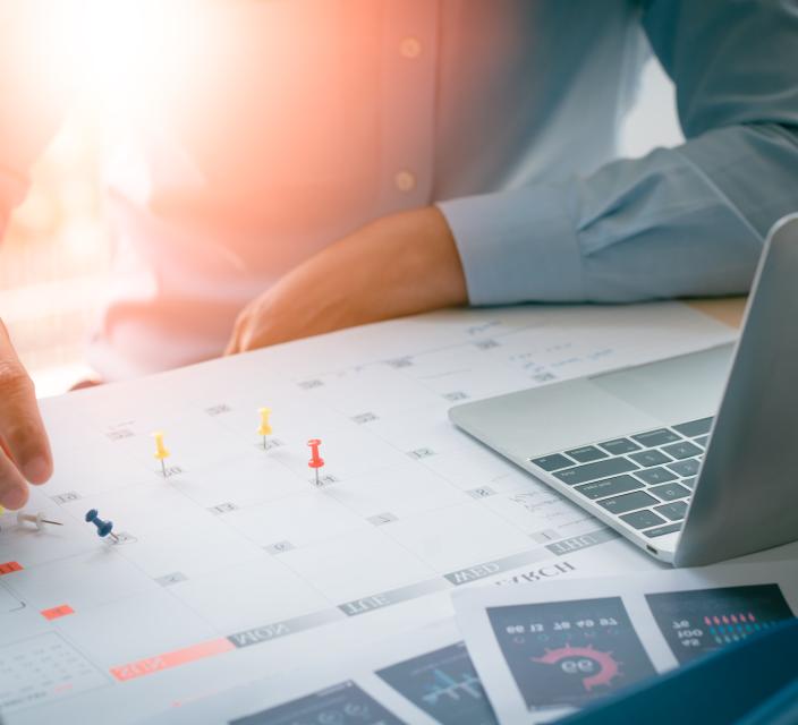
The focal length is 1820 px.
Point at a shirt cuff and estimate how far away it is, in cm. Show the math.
Location: (517, 246)
Edge pixels: (438, 204), (582, 281)
Size in pixels = sqrt((582 - 438)^2 + (281 - 204)^2) = 163 px
Physical size ≈ 10.5 cm
Distance = focal length * physical size / size in pixels = 1820 * 10.5 / 163 = 117.2 cm
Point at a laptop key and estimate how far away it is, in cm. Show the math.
Location: (595, 470)
Edge pixels: (554, 477), (636, 463)
Size in pixels = sqrt((636 - 554)^2 + (477 - 463)^2) = 83 px
Physical size ≈ 4.2 cm
Distance = focal length * physical size / size in pixels = 1820 * 4.2 / 83 = 92.1 cm
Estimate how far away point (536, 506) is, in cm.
90.4
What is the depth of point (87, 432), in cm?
98.5
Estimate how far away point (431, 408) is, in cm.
100.7
